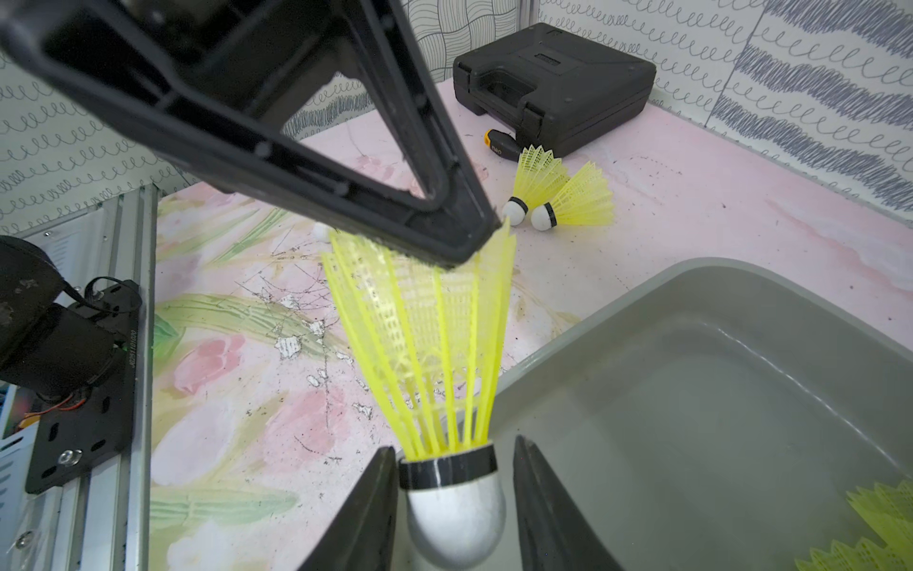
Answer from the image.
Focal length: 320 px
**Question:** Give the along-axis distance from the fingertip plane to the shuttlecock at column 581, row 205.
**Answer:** ~26.6 cm.

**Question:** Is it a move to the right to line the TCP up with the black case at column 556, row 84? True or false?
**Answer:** True.

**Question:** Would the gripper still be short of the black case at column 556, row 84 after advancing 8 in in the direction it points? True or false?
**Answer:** True.

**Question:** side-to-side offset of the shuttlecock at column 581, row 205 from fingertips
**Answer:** Right 13.1 cm.

